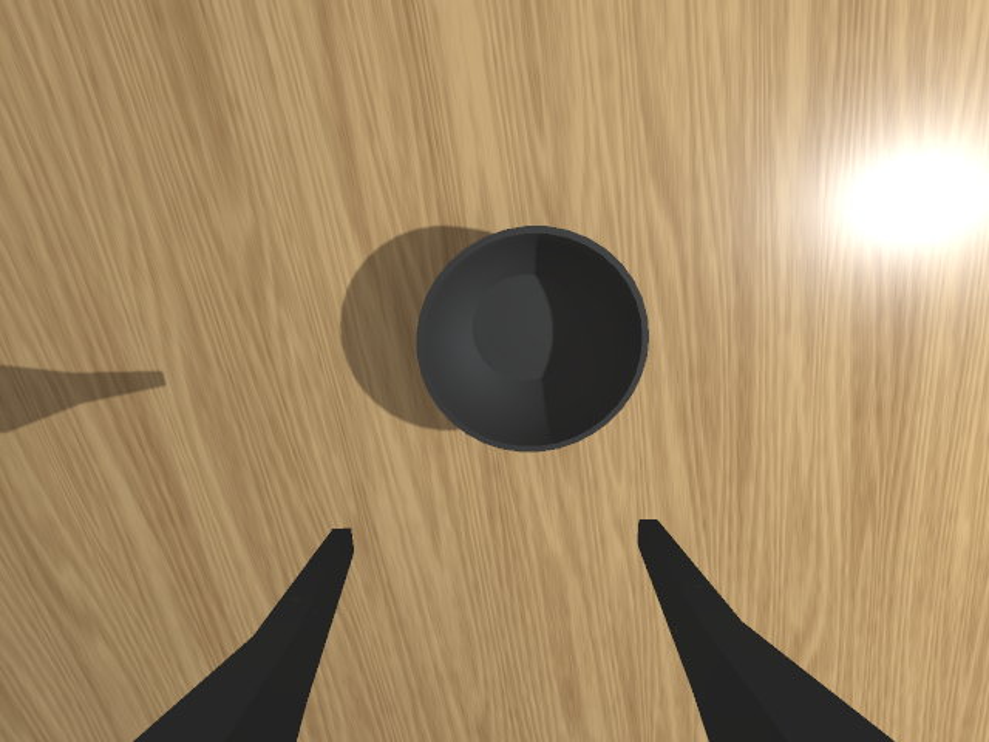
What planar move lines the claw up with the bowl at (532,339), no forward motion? Needs 2.1 cm to the right and 0.0 cm up to point at the bowl.
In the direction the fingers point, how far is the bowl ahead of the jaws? The bowl: 16.2 cm.
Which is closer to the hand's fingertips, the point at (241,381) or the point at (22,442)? That would be the point at (241,381).
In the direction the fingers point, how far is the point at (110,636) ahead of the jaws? Still 16.1 cm.
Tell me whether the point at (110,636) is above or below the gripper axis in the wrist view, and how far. 18.6 cm down in the tool frame.
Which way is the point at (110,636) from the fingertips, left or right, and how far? Close to 23.4 cm to the left.
